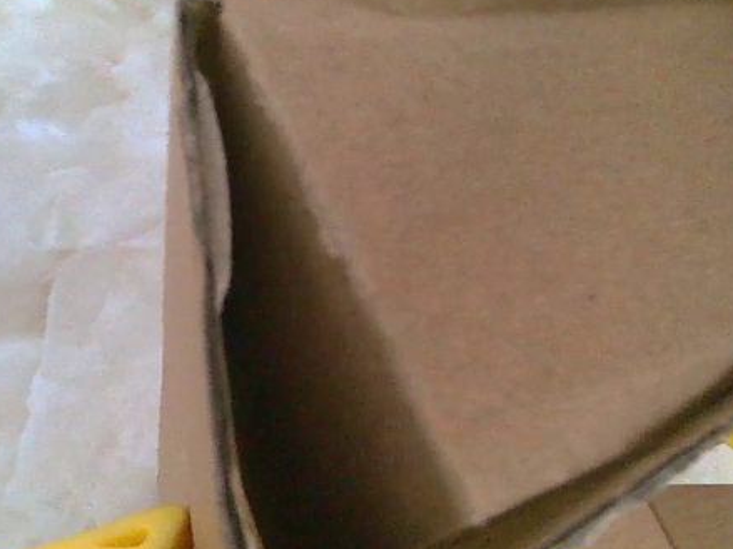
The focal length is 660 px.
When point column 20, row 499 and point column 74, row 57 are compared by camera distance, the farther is point column 74, row 57.
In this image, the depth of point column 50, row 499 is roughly 16.7 cm.
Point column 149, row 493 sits 17.5 cm from the camera.
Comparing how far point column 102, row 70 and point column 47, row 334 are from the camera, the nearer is point column 47, row 334.
